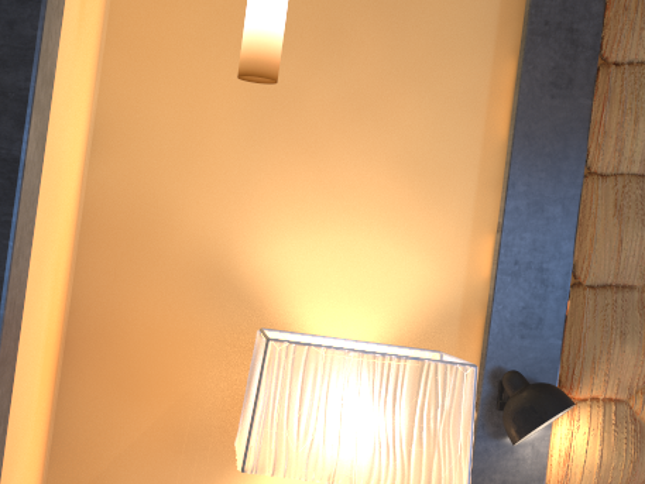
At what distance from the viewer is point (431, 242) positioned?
3.34m

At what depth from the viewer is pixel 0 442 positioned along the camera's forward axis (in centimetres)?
216

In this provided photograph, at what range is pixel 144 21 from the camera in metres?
3.29

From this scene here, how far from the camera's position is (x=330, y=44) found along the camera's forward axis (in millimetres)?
3328

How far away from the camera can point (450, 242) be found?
335 cm

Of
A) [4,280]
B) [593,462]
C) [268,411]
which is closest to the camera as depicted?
[4,280]

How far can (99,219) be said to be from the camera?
10.7 ft

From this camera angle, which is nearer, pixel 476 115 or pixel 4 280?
pixel 4 280

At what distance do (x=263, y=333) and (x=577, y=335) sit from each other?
88 cm

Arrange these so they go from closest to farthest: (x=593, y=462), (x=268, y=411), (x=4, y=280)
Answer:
1. (x=4, y=280)
2. (x=268, y=411)
3. (x=593, y=462)

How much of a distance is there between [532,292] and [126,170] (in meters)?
1.11

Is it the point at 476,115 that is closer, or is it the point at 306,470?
the point at 306,470

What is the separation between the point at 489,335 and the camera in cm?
330

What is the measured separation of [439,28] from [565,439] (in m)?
1.12

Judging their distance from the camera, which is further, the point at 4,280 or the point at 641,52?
the point at 641,52

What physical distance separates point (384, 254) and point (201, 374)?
579mm

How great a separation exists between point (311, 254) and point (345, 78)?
477mm

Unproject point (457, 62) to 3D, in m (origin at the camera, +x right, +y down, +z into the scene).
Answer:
(0.36, -0.48, 3.36)

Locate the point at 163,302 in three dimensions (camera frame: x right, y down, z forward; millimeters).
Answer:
(-421, 160, 3278)

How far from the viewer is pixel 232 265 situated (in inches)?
130

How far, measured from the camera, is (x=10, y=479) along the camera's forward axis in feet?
8.58

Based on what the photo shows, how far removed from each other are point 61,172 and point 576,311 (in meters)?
1.39

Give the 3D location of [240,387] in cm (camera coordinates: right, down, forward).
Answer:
(-22, 38, 329)
